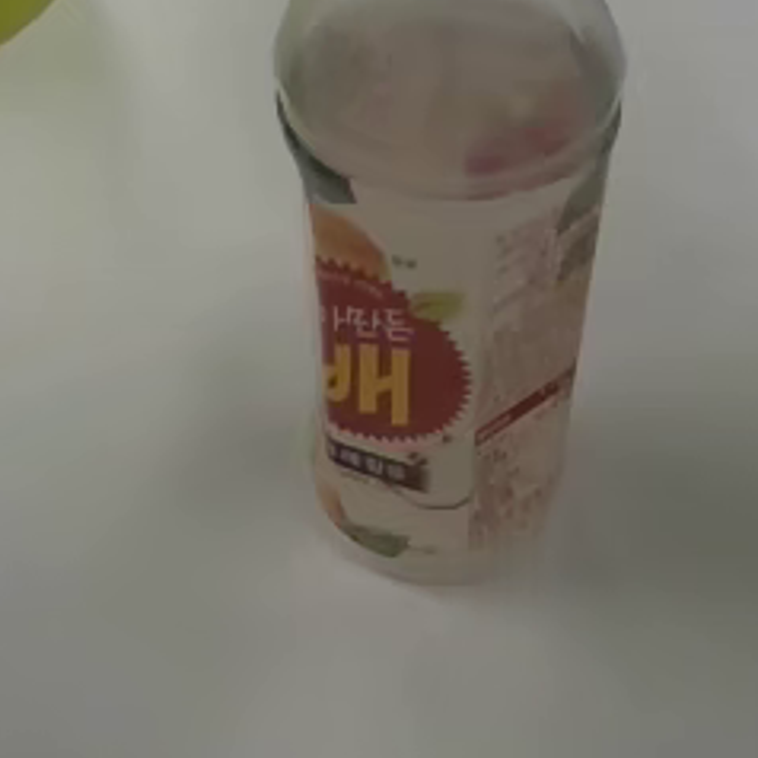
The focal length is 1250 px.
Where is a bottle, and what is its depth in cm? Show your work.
Pixel: (450, 100)
Opposite edges: (293, 152), (616, 121)
Apparent size = sqrt((616 - 293)^2 + (152 - 121)^2) = 324 px
Real size: about 6.1 cm
Depth = focal length * real size / apparent size = 1250 * 6.1 / 324 = 23.5 cm
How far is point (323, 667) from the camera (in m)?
0.317
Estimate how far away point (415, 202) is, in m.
0.228
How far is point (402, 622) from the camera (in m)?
0.326
